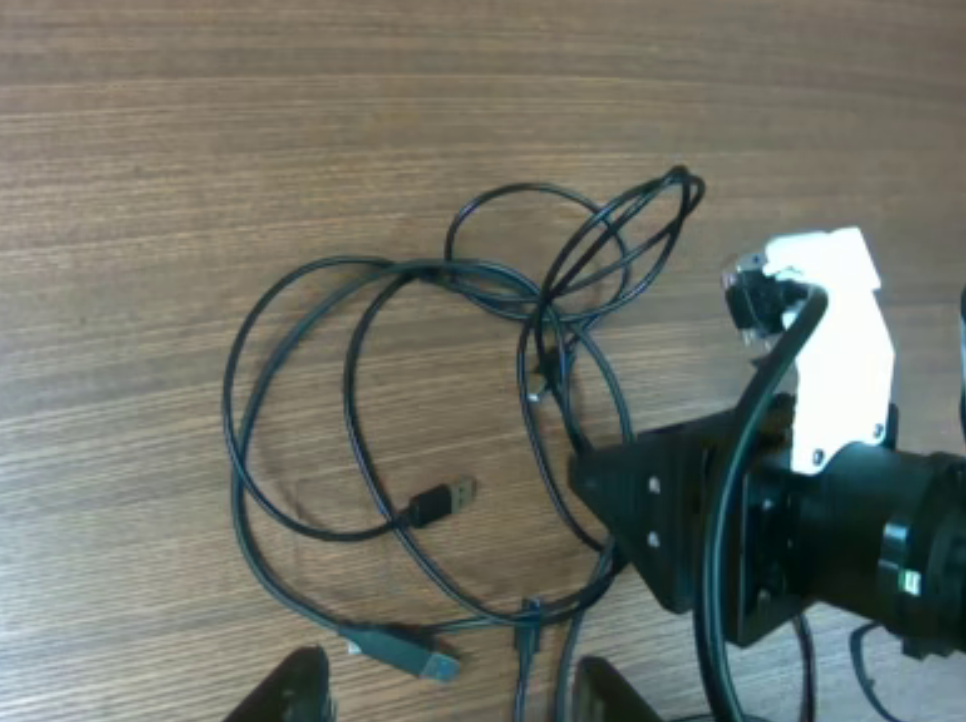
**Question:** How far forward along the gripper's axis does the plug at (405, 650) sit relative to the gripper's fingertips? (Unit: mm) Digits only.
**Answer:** 177

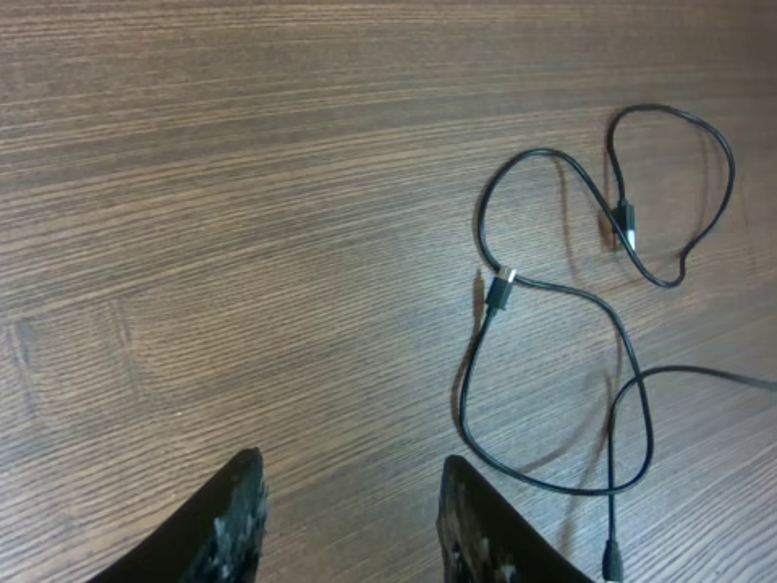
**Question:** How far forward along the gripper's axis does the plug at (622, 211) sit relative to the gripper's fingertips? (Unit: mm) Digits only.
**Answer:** 251

